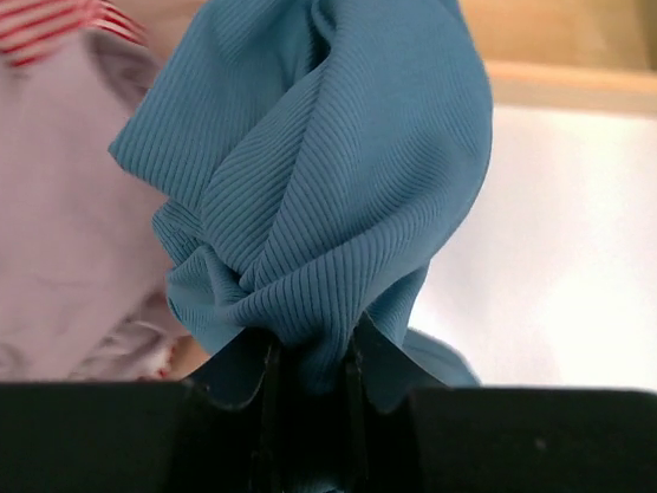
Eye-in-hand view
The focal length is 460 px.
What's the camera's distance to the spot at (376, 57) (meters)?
0.108 m.

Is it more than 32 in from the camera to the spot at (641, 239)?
Nope.

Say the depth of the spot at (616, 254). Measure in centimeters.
42.4 cm.

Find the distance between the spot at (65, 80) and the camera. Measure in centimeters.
28.1 cm.

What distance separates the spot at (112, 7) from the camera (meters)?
0.345 m.

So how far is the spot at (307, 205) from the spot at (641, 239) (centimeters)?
44.2 cm.

